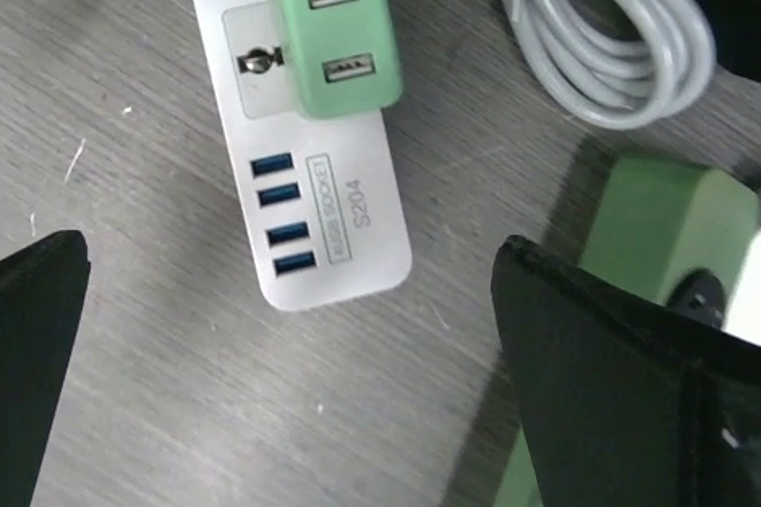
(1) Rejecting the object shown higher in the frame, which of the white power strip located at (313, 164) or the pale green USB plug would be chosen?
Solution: The white power strip
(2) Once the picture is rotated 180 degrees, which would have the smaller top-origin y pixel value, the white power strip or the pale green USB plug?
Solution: The white power strip
